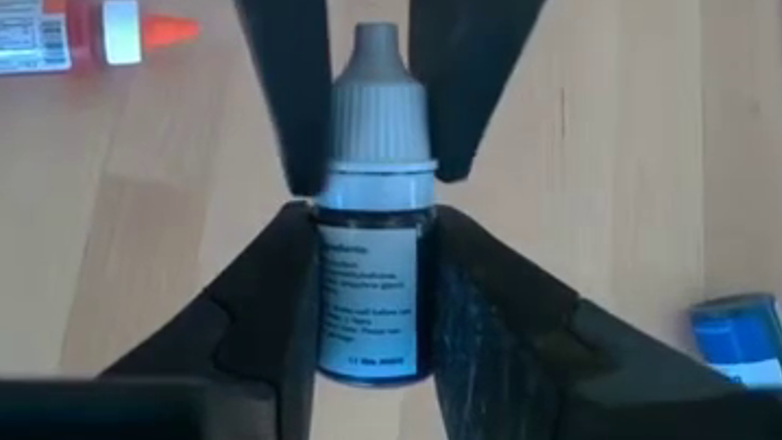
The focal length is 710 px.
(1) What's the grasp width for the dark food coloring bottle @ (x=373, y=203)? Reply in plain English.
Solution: The real-world width of the dark food coloring bottle @ (x=373, y=203) is close to 1.5 centimetres.
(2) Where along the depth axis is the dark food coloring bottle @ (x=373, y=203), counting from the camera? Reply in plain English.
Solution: The distance from the camera to the dark food coloring bottle @ (x=373, y=203) is 9.3 centimetres.
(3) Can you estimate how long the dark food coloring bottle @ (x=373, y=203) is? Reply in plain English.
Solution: At full length, the dark food coloring bottle @ (x=373, y=203) measures close to 4.9 centimetres.
